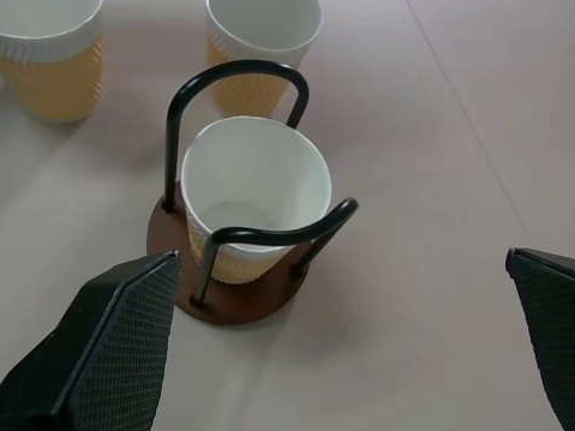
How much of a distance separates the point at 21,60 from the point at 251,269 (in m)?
0.166

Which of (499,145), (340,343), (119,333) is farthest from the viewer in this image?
(499,145)

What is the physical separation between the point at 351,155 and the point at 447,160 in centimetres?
8.6

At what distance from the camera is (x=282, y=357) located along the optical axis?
0.285 metres

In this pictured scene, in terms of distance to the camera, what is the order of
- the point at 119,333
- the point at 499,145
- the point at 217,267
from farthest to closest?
1. the point at 499,145
2. the point at 217,267
3. the point at 119,333

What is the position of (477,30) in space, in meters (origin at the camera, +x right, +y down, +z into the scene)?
(0.186, -0.181, 0.458)

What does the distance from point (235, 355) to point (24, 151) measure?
18.3 cm

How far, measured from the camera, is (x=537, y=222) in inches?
15.18

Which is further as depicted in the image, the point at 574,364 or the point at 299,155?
the point at 299,155

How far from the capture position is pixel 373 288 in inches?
12.55

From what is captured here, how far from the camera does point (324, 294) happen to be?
0.305 meters

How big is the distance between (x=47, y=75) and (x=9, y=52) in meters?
0.024

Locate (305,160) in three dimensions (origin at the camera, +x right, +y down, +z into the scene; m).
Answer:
(0.010, -0.029, 0.251)

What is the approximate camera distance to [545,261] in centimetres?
8.9

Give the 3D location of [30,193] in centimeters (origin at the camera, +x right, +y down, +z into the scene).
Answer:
(-15.6, -1.3, 28.9)

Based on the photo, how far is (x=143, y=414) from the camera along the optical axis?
0.079 metres

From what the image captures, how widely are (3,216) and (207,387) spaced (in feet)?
0.511

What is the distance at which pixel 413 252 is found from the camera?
0.340m

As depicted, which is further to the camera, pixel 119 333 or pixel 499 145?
pixel 499 145

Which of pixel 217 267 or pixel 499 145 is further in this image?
pixel 499 145

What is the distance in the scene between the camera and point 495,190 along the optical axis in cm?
38.6

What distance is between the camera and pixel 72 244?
28.4 cm

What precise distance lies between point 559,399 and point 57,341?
8.3cm
